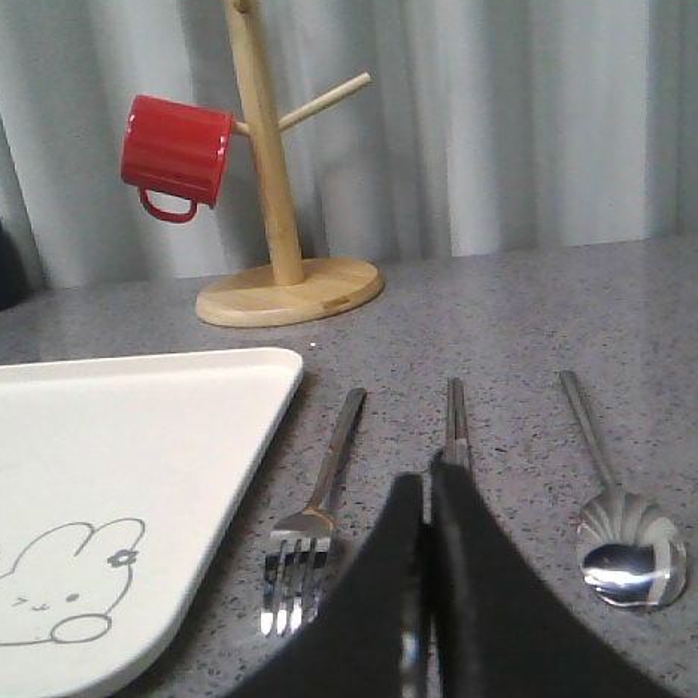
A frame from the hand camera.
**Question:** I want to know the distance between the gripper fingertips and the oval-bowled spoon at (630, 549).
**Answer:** 16.2 cm.

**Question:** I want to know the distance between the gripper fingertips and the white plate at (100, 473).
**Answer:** 28.7 cm.

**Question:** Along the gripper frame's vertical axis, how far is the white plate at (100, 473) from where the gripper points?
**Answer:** 12.1 cm down.

